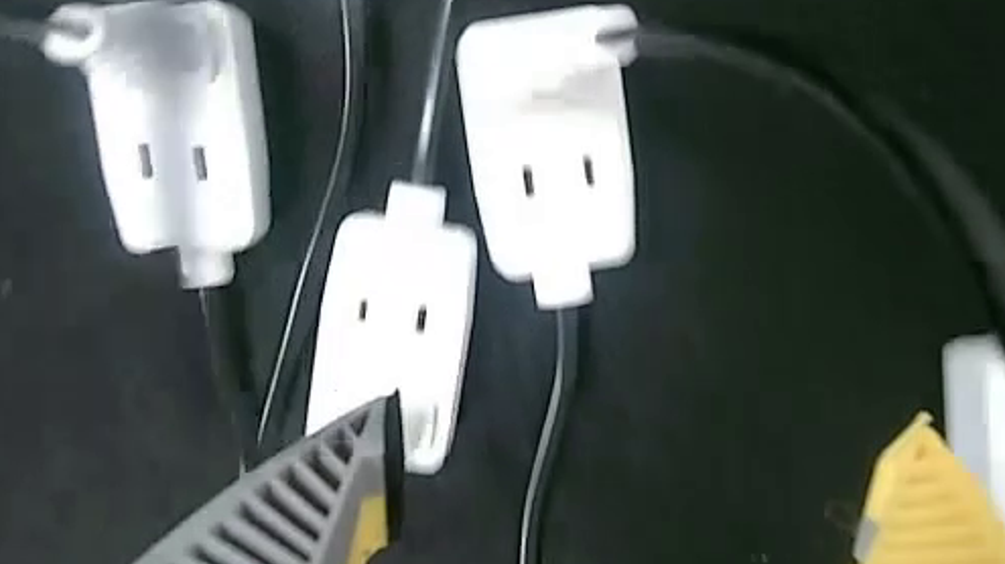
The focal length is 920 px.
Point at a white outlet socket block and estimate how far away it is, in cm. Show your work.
Pixel: (400, 274)
Edges: (321, 315), (468, 335)
Apparent size = sqrt((468 - 321)**2 + (335 - 315)**2) = 148 px
Actual size ~ 2.9 cm
Distance = focal length * actual size / apparent size = 920 * 2.9 / 148 = 18.0 cm
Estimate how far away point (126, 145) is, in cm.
17.2
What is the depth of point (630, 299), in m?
0.193
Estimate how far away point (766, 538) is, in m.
0.200
